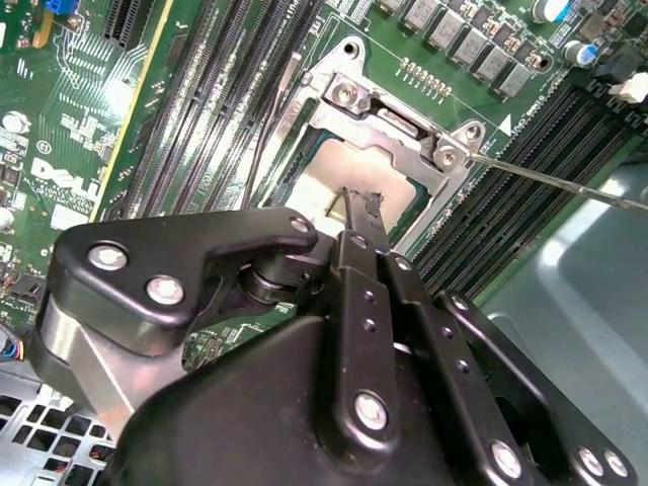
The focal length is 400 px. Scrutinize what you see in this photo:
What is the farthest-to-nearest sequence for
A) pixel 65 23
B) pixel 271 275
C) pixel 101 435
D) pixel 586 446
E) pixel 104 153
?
pixel 101 435
pixel 104 153
pixel 65 23
pixel 271 275
pixel 586 446

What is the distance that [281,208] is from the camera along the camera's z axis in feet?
0.393

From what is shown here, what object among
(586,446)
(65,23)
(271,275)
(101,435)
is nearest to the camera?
(586,446)

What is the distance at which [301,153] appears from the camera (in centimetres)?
15.1

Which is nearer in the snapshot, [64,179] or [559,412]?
[559,412]

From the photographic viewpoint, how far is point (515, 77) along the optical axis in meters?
0.137

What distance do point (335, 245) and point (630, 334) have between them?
4.25 inches

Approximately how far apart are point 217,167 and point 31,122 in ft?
0.224

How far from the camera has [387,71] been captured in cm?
14.1

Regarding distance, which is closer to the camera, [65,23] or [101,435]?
[65,23]

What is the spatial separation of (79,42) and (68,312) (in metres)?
0.109

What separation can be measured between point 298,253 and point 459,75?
0.295 ft

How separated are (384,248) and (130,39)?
105 mm

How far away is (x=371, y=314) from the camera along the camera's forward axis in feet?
0.285

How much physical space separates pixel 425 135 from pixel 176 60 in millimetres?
91

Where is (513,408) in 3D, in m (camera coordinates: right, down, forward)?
(0.047, 0.042, 0.099)

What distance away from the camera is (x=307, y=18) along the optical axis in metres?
0.131

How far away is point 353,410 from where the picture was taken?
0.199ft

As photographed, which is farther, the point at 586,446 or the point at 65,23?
the point at 65,23

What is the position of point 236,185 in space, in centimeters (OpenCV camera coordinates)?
(-3.4, -2.2, 15.9)

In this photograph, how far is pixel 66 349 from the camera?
7.2 centimetres

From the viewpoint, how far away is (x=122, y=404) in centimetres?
6.3

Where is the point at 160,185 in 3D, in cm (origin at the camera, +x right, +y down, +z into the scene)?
(-6.4, -2.2, 15.7)
